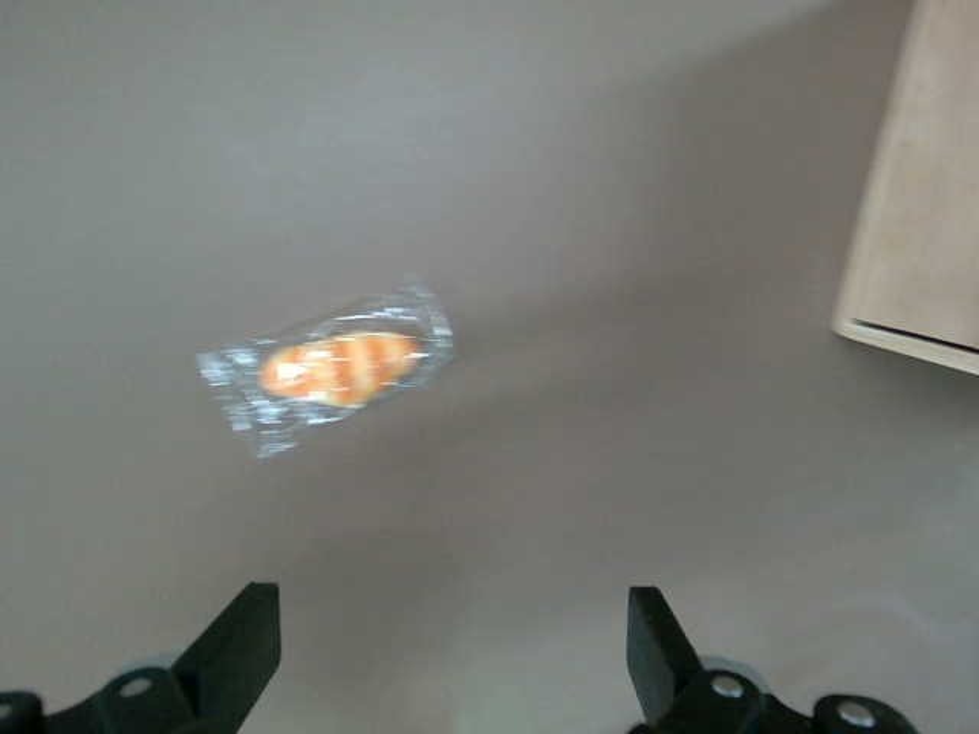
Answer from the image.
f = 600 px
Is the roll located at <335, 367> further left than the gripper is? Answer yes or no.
Yes

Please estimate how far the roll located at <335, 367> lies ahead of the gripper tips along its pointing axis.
Roughly 34.0 cm ahead of the tips.

